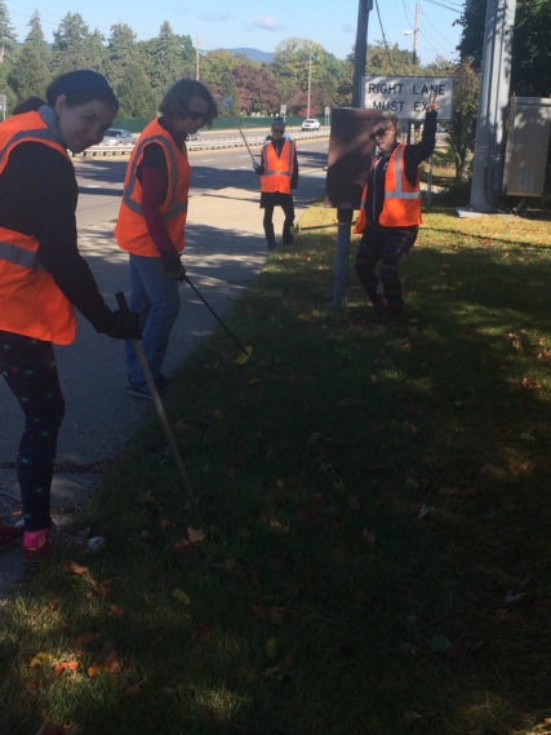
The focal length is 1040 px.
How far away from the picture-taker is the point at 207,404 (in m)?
6.66

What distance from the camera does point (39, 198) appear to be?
377 centimetres

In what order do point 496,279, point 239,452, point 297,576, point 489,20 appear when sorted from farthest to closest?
point 489,20 > point 496,279 > point 239,452 > point 297,576

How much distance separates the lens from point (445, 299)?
35.9 feet

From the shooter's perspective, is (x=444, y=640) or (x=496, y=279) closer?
(x=444, y=640)

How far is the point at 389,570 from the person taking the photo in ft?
14.6

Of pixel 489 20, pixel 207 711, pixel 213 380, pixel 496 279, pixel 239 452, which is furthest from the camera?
pixel 489 20

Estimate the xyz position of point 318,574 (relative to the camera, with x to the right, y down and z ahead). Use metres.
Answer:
(0.18, 0.87, 4.37)

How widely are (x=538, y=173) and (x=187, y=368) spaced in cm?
1549

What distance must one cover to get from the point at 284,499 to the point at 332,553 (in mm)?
640

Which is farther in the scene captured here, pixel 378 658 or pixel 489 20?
pixel 489 20

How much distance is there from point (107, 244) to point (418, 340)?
25.6ft

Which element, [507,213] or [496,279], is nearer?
[496,279]

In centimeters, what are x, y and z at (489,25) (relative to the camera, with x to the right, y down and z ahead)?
(411, -657, 1987)

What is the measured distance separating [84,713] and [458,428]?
3.78 meters

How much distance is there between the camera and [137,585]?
13.5ft

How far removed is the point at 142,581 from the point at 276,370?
363 cm

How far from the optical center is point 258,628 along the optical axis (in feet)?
12.7

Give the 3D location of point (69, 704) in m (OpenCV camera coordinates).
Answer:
(-0.65, 1.07, 3.30)

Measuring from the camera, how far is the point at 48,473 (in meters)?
4.22

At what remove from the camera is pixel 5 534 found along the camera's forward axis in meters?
4.42

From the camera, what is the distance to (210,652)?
3664 millimetres

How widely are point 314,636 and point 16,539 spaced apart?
1452 mm
